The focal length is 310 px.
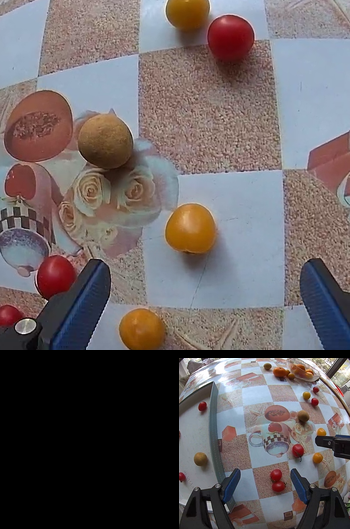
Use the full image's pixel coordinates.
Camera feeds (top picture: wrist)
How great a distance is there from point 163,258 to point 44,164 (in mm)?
83

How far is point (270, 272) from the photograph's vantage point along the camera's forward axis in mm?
128

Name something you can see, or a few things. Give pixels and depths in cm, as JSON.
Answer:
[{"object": "brown round fruit", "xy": [105, 141], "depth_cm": 12.8}, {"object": "yellow tomato", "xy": [190, 229], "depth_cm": 12.1}]

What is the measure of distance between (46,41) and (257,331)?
0.20 meters

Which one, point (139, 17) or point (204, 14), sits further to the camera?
point (139, 17)

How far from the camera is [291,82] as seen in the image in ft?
0.42

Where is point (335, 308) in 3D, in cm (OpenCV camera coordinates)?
(4.6, 3.9, 7.3)

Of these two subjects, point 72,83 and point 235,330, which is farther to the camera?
point 72,83

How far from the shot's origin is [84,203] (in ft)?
0.50

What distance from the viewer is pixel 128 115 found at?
0.15 meters

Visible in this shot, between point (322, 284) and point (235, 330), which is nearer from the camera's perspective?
point (322, 284)

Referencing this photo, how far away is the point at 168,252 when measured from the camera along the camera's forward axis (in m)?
0.14

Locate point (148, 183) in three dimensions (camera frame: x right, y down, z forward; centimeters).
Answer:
(-1.2, 0.4, 14.4)

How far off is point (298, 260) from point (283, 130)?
5.9cm

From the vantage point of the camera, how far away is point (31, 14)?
0.563 feet

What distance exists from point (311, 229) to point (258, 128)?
5.1 cm

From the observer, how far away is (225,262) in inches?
5.24

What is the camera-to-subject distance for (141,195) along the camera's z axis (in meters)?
0.14
